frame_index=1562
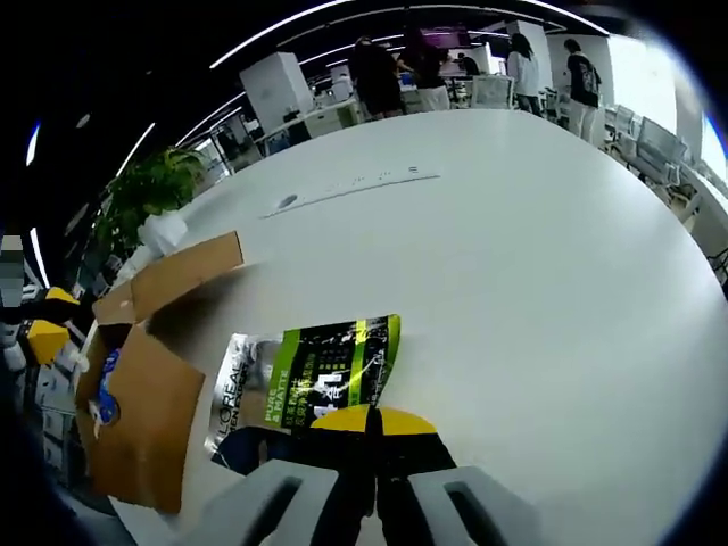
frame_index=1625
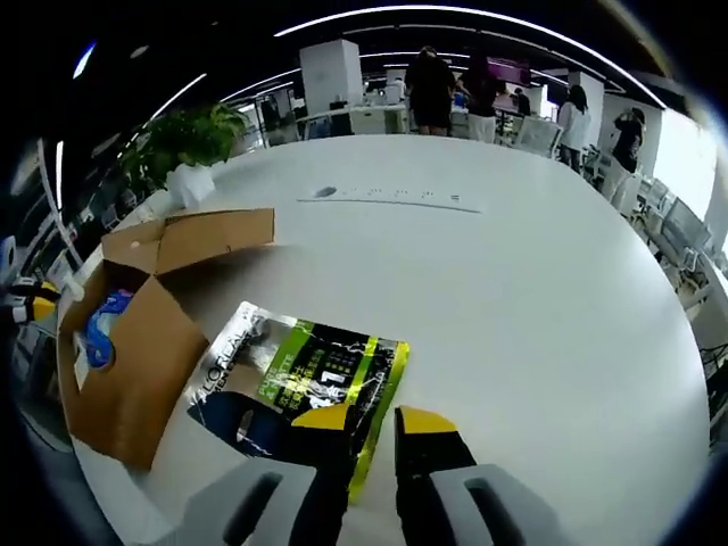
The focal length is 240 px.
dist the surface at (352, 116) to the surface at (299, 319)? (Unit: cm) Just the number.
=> 324.6
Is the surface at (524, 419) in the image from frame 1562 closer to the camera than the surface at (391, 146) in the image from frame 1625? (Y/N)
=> Y
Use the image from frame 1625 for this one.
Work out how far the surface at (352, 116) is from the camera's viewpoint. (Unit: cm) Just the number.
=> 248.2
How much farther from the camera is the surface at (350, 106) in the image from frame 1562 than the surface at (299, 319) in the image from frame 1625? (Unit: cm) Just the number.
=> 226.4
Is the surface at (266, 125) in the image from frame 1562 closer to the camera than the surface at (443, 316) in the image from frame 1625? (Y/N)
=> N
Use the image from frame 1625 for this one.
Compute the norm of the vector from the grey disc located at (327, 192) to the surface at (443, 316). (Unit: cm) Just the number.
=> 30.5
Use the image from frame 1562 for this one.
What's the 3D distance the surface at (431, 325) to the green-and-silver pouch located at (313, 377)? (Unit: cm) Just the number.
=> 8.6
